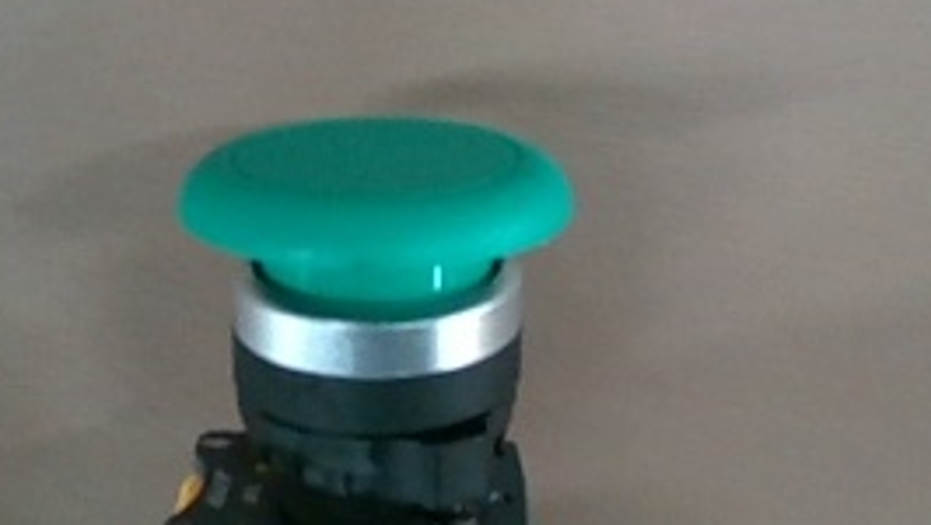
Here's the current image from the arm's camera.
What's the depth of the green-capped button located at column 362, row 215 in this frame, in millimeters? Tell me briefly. Maybe 126 mm.
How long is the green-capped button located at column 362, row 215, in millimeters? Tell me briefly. 38 mm.
